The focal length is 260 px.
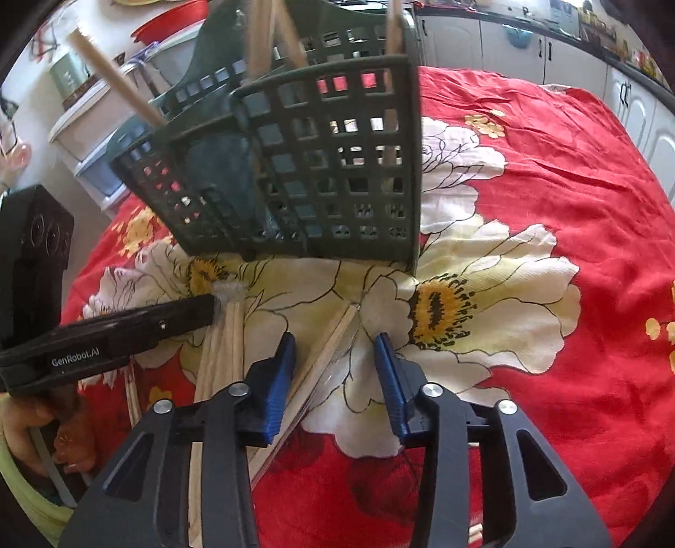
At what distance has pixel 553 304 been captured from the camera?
0.092 metres

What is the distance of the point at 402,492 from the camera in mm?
76

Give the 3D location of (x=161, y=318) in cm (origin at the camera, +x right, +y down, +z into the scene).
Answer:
(-9.0, 2.1, 11.1)

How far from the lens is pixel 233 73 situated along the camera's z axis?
11.6 cm

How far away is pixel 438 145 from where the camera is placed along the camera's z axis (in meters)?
0.179

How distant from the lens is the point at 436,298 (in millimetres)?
112

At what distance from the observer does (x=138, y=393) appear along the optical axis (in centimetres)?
12.7

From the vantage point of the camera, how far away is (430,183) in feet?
0.530

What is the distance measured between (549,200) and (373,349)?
15.4 cm

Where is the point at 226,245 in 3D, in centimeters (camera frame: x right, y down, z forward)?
(-7.1, -2.1, 15.9)

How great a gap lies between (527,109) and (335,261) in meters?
0.292

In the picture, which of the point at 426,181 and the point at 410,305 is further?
the point at 426,181

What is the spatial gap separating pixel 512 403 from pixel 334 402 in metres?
0.073

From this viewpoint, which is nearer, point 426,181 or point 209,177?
point 209,177

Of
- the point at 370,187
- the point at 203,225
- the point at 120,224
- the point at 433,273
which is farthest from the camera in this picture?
the point at 120,224

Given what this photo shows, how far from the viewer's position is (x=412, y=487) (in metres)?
0.077

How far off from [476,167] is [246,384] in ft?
0.629

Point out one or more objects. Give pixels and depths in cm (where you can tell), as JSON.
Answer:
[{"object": "dark green perforated utensil basket", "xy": [304, 178], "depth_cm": 10.1}, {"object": "red cloth", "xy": [570, 190]}]
